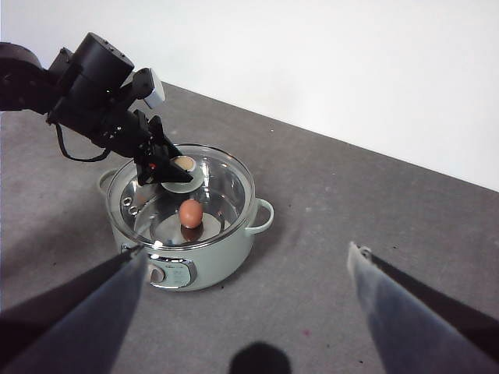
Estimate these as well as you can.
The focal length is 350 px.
How far is the pot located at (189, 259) from the end of the gripper fingers? Use cm.

40.1cm

